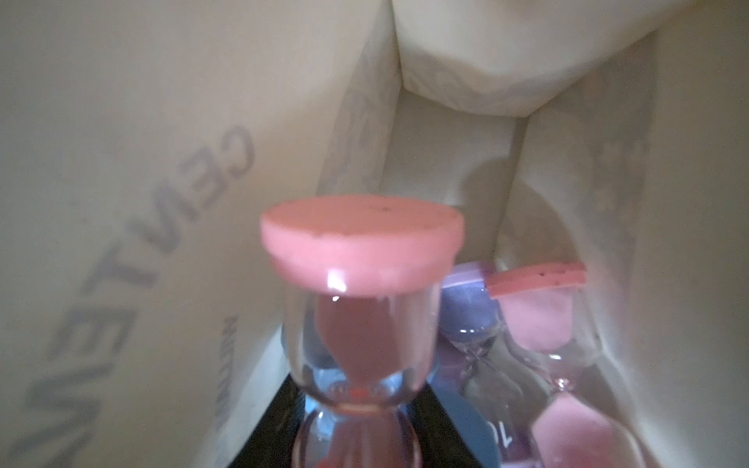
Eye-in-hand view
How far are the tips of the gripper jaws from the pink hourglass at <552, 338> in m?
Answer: 0.088 meters
